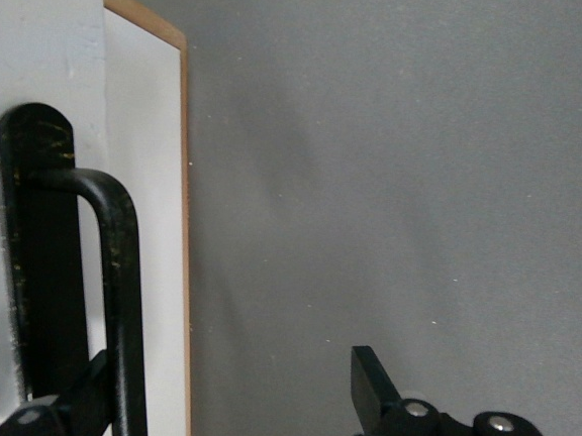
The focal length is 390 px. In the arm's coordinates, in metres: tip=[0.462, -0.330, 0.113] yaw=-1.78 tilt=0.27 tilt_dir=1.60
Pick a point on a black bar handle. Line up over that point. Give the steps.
Black bar handle: pixel (123, 311)
Going straight down, the gripper lands at: (294, 285)
Error right in the picture: about -0.023 m
Error up in the picture: about 0.041 m (measured parallel to the ground, though from here the point appears below the landing spot)
Picture right, in the arm's axes = (cos(yaw), sin(yaw)) = (cos(-1.78), sin(-1.78)) = (-0.208, -0.978)
Picture up, in the arm's axes = (-sin(yaw), cos(yaw)) = (0.978, -0.208)
Move = error right * picture right + error up * picture up = -0.023 * (-0.208, -0.978) + 0.041 * (0.978, -0.208) = (0.045, 0.014) m
Goal = tip + move = (0.462, -0.330) + (0.045, 0.014) = (0.507, -0.316) m
Distance to move = sqrt(0.045^2 + 0.014^2) = 0.047 m
Already lined up (within 0.02 m)? 0.047 >= 0.02, so no
